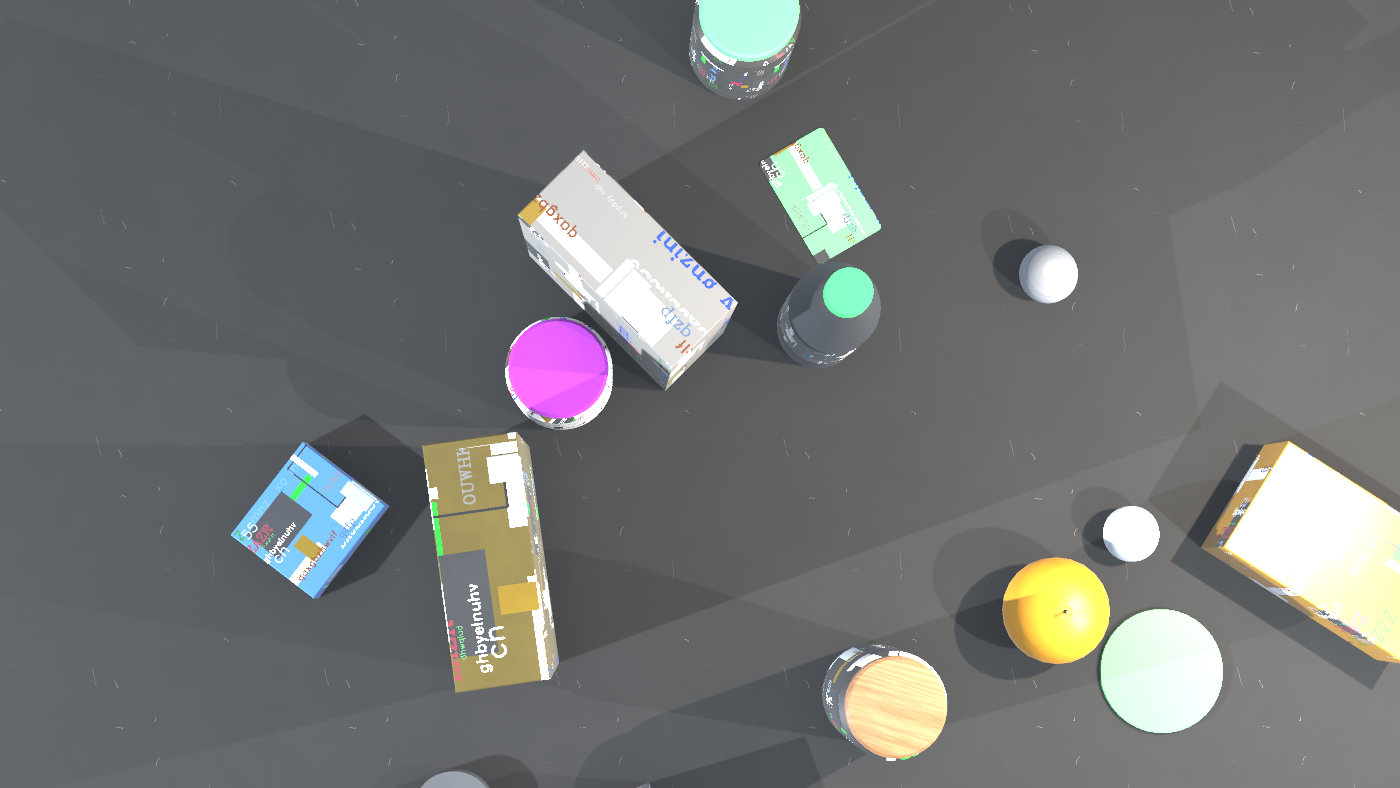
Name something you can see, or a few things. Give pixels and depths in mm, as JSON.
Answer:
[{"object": "ball", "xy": [1131, 533], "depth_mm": 1656}, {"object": "bottle", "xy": [828, 314], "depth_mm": 1500}]

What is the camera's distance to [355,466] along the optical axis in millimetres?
1679

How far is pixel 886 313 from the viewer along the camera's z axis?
1700mm

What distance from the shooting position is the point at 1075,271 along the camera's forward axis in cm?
167.3

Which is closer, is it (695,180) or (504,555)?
(504,555)

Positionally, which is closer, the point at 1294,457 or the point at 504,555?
the point at 504,555

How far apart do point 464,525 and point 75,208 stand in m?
0.43

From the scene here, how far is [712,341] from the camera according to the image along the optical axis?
166.3cm

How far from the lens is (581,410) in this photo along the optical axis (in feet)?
5.20

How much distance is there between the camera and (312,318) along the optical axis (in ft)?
5.53

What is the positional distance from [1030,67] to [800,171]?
185 mm

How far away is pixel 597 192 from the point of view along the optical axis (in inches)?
58.61

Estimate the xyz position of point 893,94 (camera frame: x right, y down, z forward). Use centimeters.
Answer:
(14.1, -21.8, 171.1)

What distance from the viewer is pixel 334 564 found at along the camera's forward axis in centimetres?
164.6

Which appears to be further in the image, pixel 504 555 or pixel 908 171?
pixel 908 171

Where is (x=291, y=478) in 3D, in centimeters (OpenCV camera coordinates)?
(-28.6, 5.9, 164.9)

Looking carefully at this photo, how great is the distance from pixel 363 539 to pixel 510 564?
0.796 ft

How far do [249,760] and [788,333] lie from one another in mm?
486
